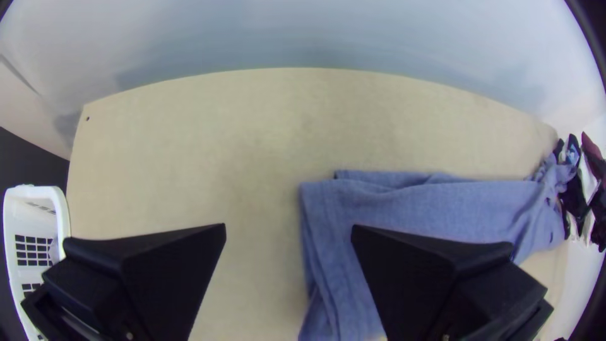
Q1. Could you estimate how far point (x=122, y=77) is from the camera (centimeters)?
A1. About 31.8cm.

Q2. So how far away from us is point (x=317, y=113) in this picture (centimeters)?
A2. 20.1cm or so.

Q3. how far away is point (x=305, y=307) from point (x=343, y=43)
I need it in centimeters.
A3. Estimated: 37.7cm.

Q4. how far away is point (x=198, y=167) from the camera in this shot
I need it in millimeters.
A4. It's roughly 184mm from the lens.

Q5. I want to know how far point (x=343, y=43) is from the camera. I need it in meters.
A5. 0.313m, roughly.

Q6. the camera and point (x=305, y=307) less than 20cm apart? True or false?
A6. true

